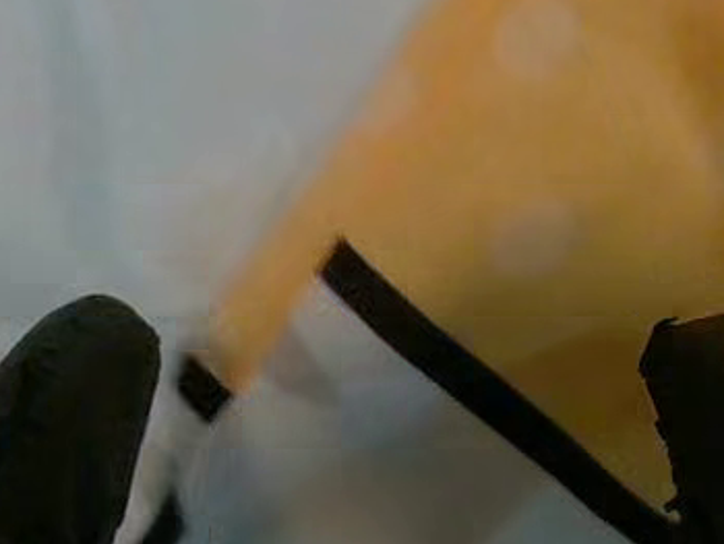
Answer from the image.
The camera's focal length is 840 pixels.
Question: Need depth of the point at (435,507) from the camera. Use centimetres.
Answer: 13.0

Question: Give an estimate of the distance between the point at (32,414) and the point at (435,507). Use centimetres.
Answer: 7.4

Question: Need depth of the point at (547,400) from the camera. Use centimetres.
Answer: 12.1

